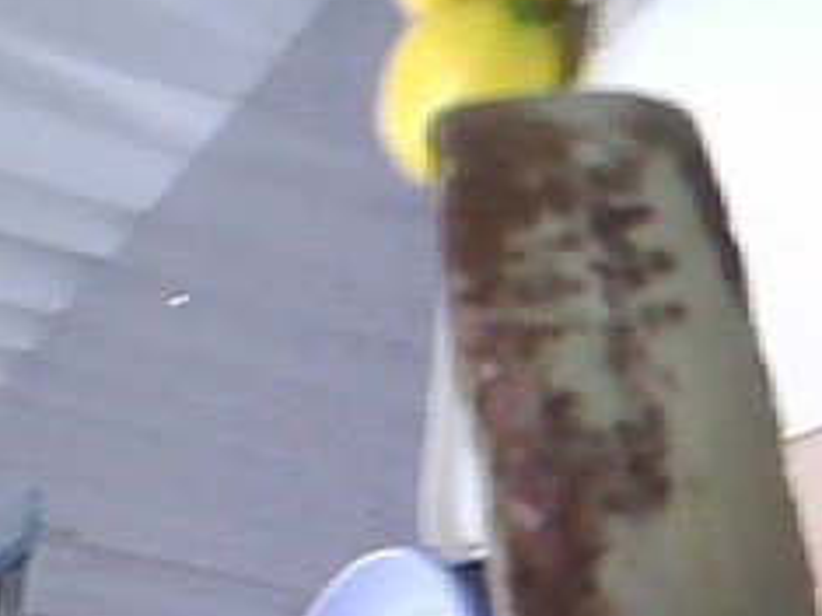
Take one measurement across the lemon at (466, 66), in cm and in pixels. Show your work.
Physical size: about 7.4 cm
Edges: (380, 131), (548, 6)
Size in pixels = sqrt((548 - 380)^2 + (131 - 6)^2) = 209 px
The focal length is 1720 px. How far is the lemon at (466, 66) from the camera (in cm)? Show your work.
Depth = focal length * physical size / size in pixels = 1720 * 7.4 / 209 = 60.9 cm
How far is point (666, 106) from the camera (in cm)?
10.7
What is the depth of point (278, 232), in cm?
89.0
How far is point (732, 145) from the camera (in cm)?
50.2
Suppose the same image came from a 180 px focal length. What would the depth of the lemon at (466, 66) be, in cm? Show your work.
Depth = focal length * physical size / size in pixels = 180 * 7.4 / 209 = 6.4 cm
